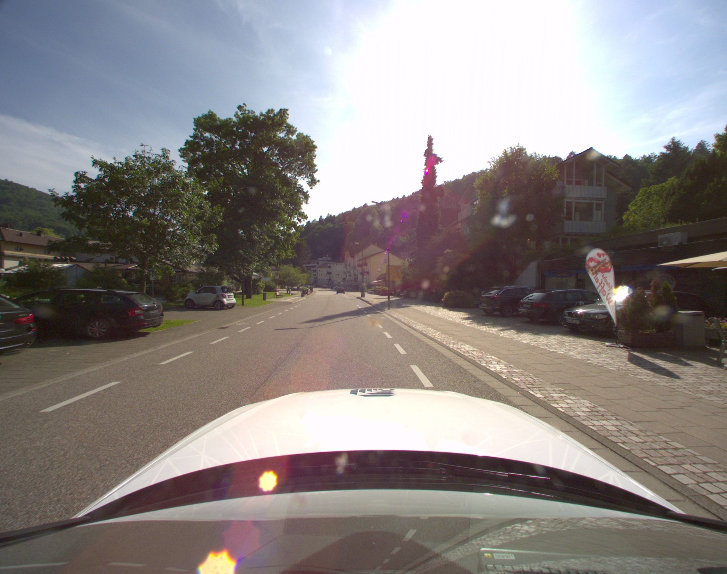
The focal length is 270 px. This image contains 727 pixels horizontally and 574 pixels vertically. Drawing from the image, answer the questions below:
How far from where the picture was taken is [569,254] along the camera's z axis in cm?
1770

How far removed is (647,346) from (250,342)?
10423mm

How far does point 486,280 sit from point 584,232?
10354 mm

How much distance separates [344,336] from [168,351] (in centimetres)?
457

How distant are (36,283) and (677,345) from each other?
132 ft

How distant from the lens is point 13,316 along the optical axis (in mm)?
5234

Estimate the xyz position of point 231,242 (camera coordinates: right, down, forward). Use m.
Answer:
(-10.31, -3.22, 20.42)

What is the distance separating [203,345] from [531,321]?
1233cm

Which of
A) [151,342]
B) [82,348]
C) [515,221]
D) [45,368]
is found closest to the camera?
[45,368]

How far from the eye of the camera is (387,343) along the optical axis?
726 cm

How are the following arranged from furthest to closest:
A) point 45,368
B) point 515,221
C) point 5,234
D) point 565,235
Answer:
point 5,234
point 565,235
point 515,221
point 45,368

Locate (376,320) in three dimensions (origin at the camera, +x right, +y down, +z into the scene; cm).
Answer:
(35, 158, 1256)

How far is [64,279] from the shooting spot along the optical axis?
25076 mm

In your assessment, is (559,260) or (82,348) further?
(559,260)

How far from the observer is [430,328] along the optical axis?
32.1 ft

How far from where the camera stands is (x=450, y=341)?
294 inches

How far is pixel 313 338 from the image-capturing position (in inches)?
325

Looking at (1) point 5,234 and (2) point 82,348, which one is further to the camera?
(1) point 5,234

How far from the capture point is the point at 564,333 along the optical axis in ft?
28.5

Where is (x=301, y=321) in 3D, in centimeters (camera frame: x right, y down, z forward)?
(-317, 165, 1281)

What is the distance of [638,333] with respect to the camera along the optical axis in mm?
6810

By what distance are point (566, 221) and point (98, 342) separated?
31437mm

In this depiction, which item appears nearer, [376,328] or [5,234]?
[376,328]
